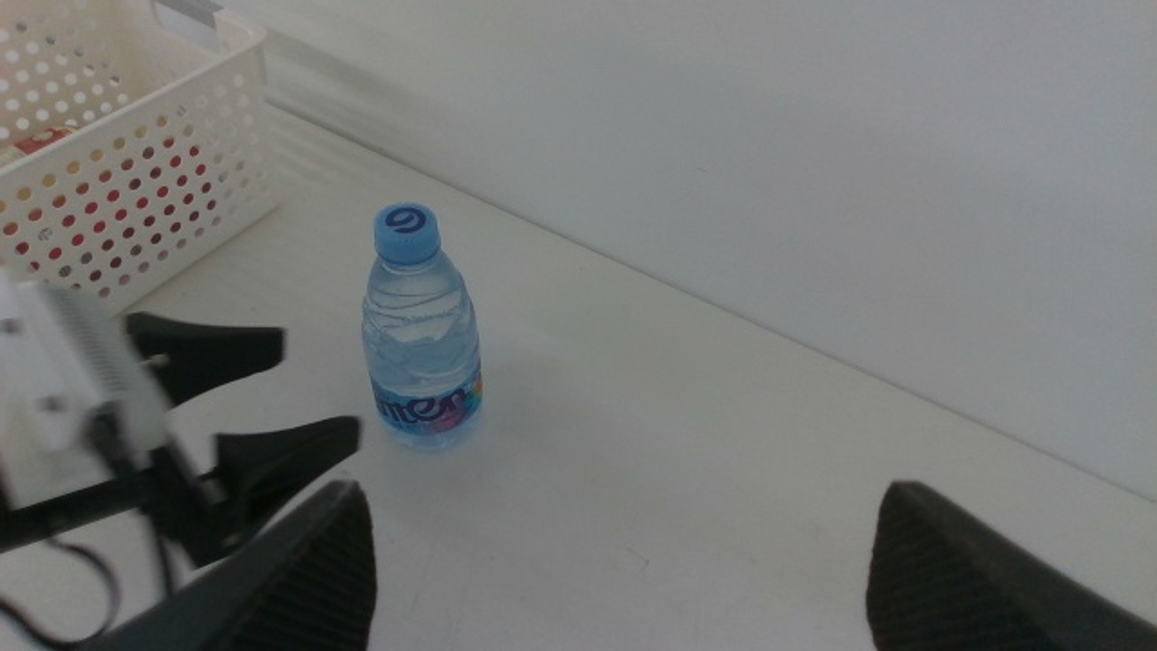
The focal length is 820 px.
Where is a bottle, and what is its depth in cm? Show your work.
Position in the image: (420, 339)
Edges: (363, 330), (476, 313)
Span in pixels = sqrt((476 - 363)^2 + (330 - 313)^2) = 114 px
Real span: about 6.1 cm
Depth = focal length * real span / span in pixels = 820 * 6.1 / 114 = 43.9 cm
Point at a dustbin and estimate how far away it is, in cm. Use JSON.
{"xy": [127, 154], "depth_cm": 51.5}
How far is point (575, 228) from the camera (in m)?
0.678
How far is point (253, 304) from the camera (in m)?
0.590
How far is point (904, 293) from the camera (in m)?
0.542
